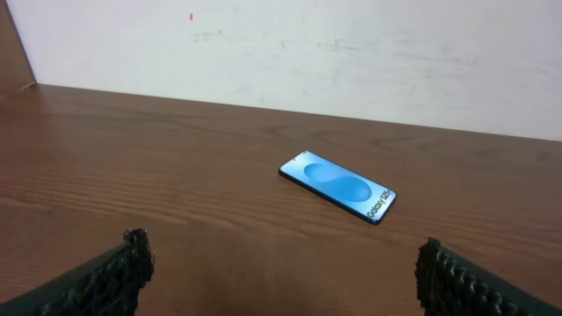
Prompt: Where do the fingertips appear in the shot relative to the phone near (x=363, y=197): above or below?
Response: Below.

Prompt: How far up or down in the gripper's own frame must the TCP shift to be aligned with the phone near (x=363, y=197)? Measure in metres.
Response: Down by 0.137 m.

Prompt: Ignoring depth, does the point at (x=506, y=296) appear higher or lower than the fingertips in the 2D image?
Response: Lower.

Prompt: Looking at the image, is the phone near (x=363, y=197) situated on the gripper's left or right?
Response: Right.

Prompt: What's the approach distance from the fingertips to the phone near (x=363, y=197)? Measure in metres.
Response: 0.240 m.

